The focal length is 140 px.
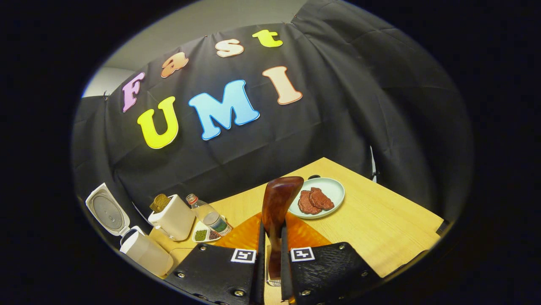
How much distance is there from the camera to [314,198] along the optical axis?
39.6 centimetres

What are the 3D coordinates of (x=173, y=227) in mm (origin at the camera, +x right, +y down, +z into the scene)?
(-384, 323, 348)

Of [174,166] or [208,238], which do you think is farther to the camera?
[174,166]

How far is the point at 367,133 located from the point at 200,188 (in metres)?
1.06

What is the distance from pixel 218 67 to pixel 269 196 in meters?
0.94

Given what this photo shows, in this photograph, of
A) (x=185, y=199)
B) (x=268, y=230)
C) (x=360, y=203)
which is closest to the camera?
(x=268, y=230)

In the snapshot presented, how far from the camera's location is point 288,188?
0.09 metres

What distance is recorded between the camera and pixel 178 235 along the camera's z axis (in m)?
0.35

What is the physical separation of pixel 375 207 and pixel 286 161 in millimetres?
606

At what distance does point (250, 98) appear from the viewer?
73.3cm

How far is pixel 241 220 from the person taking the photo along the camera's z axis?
0.45 meters

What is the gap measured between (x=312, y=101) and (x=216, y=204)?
2.901 ft

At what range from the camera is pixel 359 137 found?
66.8cm

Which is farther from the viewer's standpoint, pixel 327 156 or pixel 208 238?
pixel 327 156

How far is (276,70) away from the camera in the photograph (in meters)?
0.71

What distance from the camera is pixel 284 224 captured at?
4.23 inches

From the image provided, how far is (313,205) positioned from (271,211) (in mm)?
332

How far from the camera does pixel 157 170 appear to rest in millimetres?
668

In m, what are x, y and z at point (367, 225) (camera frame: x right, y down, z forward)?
(0.245, 0.205, 0.232)

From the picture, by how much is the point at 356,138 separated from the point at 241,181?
75.4 cm

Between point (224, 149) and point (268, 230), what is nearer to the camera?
point (268, 230)

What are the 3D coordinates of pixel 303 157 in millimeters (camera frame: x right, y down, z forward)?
(201, 19, 838)

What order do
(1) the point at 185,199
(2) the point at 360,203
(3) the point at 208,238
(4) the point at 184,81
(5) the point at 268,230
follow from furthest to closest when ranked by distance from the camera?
(1) the point at 185,199
(4) the point at 184,81
(3) the point at 208,238
(2) the point at 360,203
(5) the point at 268,230
